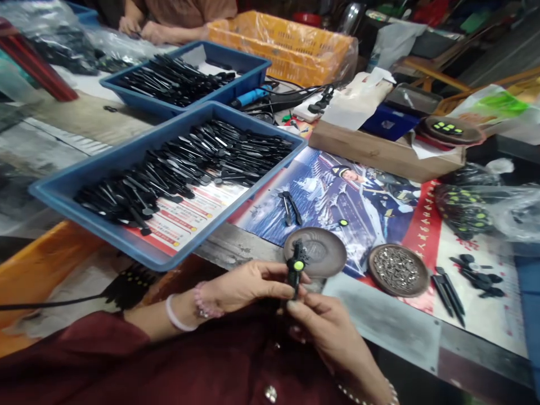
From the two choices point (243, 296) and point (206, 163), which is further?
point (206, 163)

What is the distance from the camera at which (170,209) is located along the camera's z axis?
1.131 ft

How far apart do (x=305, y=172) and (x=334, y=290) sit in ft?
1.097

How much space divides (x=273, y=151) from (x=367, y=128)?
0.706 ft

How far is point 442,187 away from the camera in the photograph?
47.8 centimetres

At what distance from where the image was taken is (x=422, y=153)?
0.404 meters

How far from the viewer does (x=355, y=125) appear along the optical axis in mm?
401

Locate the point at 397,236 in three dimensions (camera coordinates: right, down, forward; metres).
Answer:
(0.273, 0.098, 0.397)

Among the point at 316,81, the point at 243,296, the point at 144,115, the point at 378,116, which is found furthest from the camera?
the point at 316,81

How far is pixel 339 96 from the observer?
367 millimetres

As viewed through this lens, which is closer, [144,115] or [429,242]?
[429,242]

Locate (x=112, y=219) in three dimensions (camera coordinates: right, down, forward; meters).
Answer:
(-0.277, 0.041, 0.298)

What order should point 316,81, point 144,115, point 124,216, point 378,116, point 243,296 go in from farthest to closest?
point 316,81 → point 144,115 → point 378,116 → point 124,216 → point 243,296

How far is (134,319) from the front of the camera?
0.729 ft

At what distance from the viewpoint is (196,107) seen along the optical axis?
414mm

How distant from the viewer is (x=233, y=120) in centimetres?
44.5

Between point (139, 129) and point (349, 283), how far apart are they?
0.681 meters

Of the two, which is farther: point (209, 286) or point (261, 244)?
point (261, 244)

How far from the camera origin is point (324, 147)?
49.2 cm

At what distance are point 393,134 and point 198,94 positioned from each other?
484 mm

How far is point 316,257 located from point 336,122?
390 mm

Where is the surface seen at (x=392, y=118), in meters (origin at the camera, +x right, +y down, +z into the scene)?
(0.245, -0.224, 0.370)

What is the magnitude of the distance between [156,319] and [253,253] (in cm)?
17.4
